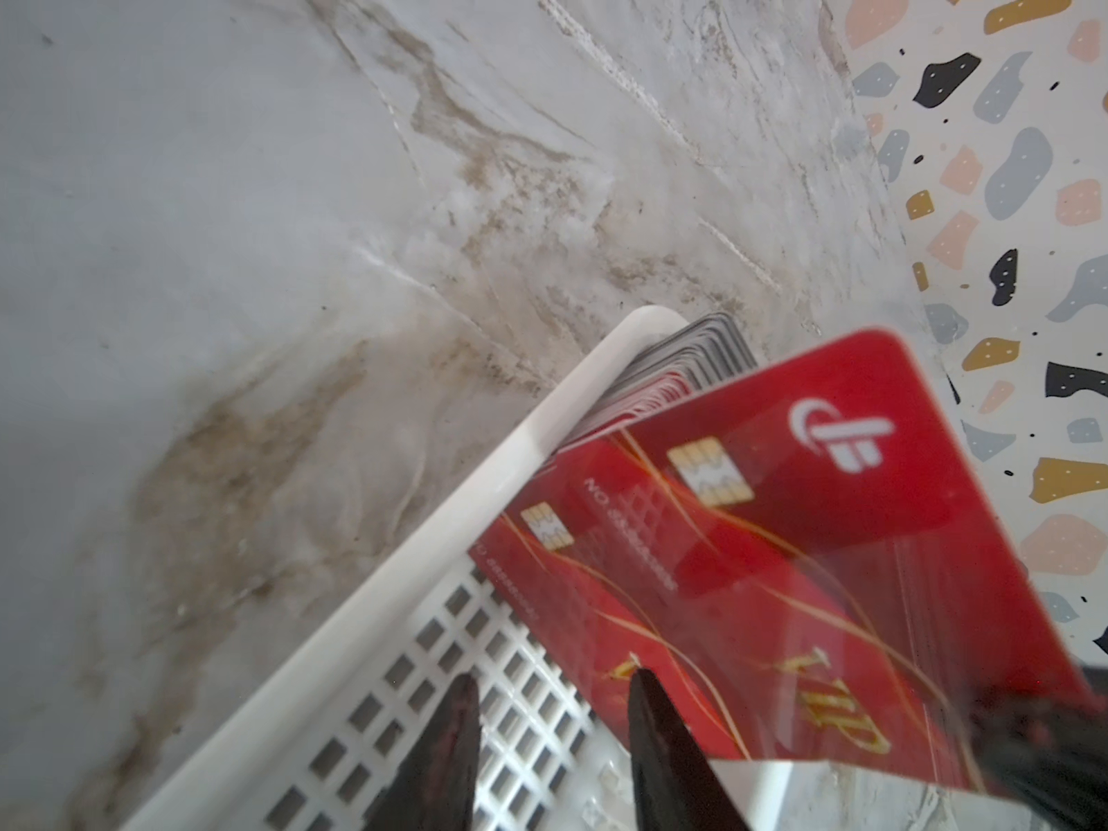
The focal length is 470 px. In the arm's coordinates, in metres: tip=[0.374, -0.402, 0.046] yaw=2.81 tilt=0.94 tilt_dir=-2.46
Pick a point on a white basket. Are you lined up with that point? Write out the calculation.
White basket: pixel (296, 774)
Going straight down, the gripper lands at: (493, 676)
Gap right in the image ≈ -0.042 m
Gap up in the image ≈ -0.010 m
Image right, in the arm's axes = (cos(yaw), sin(yaw)) = (cos(2.81), sin(2.81)) = (-0.946, 0.326)
Image up, in the arm's axes = (-sin(yaw), cos(yaw)) = (-0.326, -0.946)
Move = gap right × image right + gap up × image up = -0.042 × (-0.946, 0.326) + (-0.010) × (-0.326, -0.946) = (0.043, -0.004) m
New position = tip + move = (0.374, -0.402) + (0.043, -0.004) = (0.417, -0.406) m
Length of the move = √(0.043² + (-0.004)²) = 0.043 m
Lined up (within 0.02 m)? 0.043 ≥ 0.02, so no
